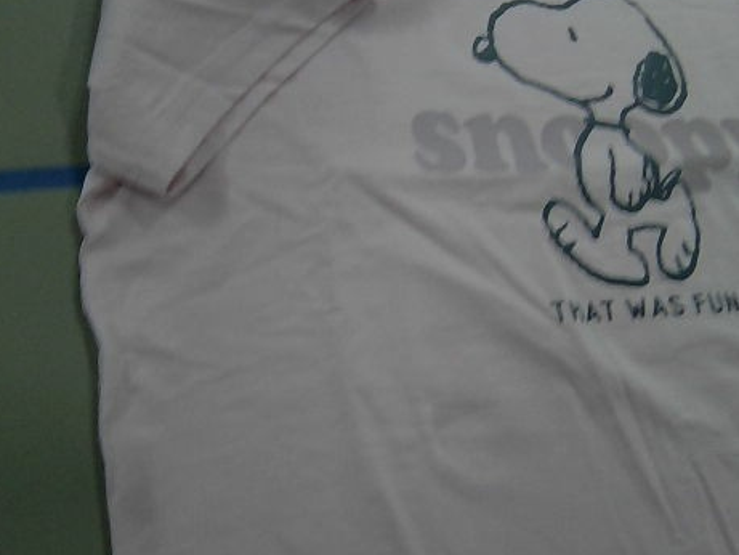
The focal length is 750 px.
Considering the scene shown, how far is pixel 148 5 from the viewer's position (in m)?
0.333

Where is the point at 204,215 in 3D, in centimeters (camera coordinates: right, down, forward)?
(-6.9, -2.6, 31.1)

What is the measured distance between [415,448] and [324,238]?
0.096 metres

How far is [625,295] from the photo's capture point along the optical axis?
1.181ft

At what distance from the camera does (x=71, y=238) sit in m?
0.295

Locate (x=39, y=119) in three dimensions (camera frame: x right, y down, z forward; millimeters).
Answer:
(-136, -65, 305)

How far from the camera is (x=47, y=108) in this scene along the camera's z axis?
30.7 cm

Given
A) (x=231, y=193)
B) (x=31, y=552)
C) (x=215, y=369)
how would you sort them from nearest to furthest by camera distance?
(x=31, y=552) → (x=215, y=369) → (x=231, y=193)

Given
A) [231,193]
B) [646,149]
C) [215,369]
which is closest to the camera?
[215,369]

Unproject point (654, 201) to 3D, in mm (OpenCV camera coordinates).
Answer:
(144, -38, 381)

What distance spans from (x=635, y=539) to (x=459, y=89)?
222 mm

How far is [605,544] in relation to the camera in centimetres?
31.9

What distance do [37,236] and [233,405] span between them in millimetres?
102

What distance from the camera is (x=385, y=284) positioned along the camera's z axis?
322 millimetres

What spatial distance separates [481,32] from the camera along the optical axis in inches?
15.04

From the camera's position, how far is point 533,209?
360 millimetres

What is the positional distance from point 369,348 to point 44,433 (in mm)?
130

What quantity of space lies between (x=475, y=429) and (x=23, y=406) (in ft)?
0.587

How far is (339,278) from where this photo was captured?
0.317 meters

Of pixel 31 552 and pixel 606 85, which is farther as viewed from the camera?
pixel 606 85

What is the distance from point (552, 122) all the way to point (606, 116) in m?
0.033

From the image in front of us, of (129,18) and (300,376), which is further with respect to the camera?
(129,18)
